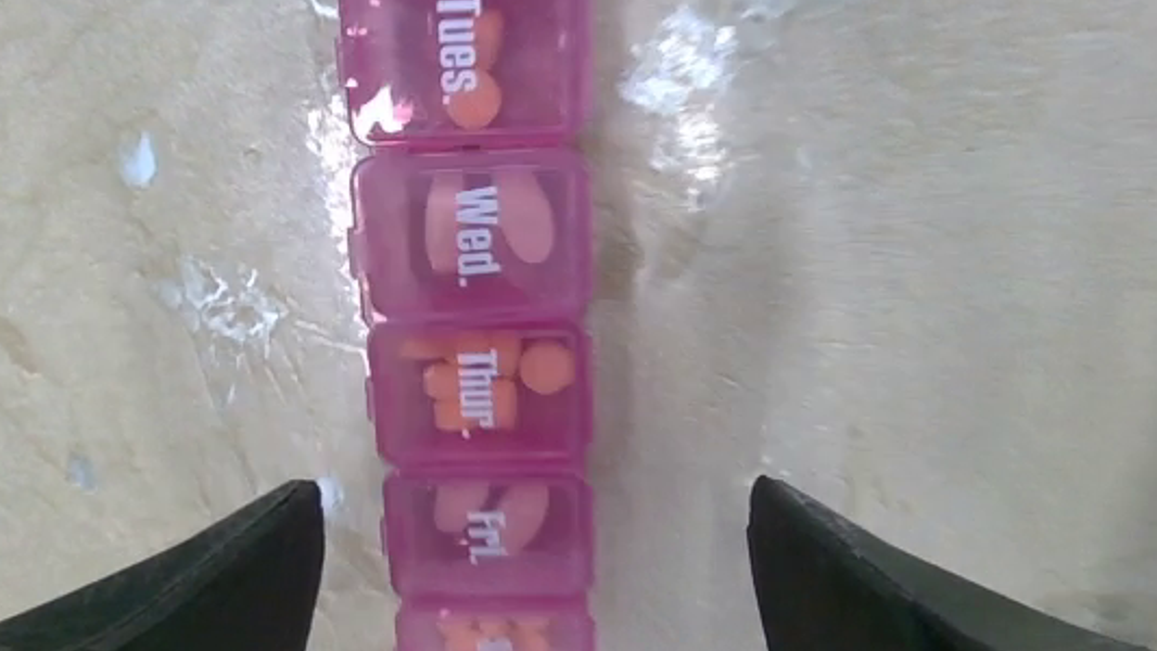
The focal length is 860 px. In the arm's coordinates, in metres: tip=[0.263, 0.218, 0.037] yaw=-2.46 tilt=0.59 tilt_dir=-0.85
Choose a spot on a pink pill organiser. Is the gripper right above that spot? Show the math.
Pink pill organiser: pixel (463, 55)
Spot straight below the gripper: (533, 480)
Offset right in the image ≈ -0.010 m
Offset up in the image ≈ 0.073 m
Image right, in the arm's axes = (cos(yaw), sin(yaw)) = (cos(-2.46), sin(-2.46)) = (-0.777, -0.630)
Image up, in the arm's axes = (-sin(yaw), cos(yaw)) = (0.630, -0.777)
Move = offset right * image right + offset up * image up = -0.010 * (-0.777, -0.630) + 0.073 * (0.630, -0.777) = (0.054, -0.050) m
New position = tip + move = (0.263, 0.218) + (0.054, -0.050) = (0.317, 0.168) m
Distance to move = sqrt(0.054^2 + (-0.050)^2) = 0.074 m
Lined up (within 0.02 m)? 0.074 >= 0.02, so no
